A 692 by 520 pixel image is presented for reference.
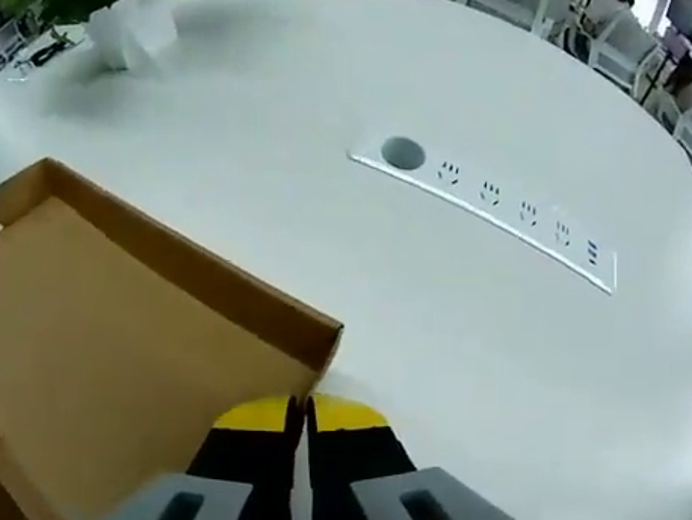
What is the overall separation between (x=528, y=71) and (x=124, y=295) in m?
0.60

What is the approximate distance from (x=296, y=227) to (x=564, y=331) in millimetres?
235

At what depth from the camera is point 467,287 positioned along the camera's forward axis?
0.23 m

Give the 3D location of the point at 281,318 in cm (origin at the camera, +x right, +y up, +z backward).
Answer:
(-3.5, -3.2, -16.9)

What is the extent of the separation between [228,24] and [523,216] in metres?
0.53

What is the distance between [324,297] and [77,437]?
0.636 ft

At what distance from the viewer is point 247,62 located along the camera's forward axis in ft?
1.13

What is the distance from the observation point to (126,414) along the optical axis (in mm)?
139

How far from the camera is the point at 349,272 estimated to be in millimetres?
224

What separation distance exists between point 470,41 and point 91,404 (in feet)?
2.14

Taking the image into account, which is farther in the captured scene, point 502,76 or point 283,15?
point 283,15

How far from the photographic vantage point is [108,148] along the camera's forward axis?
0.27 metres

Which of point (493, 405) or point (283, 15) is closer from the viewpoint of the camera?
point (493, 405)

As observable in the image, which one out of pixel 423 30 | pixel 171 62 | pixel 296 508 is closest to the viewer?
pixel 296 508

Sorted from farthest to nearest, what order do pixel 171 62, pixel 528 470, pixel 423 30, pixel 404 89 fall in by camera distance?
pixel 423 30 > pixel 171 62 > pixel 404 89 > pixel 528 470

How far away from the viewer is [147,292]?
0.19 metres

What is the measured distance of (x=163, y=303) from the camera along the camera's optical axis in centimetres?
18.6

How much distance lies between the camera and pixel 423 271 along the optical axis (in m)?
0.23

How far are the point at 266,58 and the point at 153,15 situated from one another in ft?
0.69

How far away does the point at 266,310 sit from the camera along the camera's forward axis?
0.17 metres

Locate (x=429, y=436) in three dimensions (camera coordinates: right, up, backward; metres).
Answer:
(0.057, -0.112, -0.178)

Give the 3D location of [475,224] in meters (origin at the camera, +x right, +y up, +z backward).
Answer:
(0.108, 0.029, -0.249)

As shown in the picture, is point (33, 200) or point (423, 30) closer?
point (33, 200)
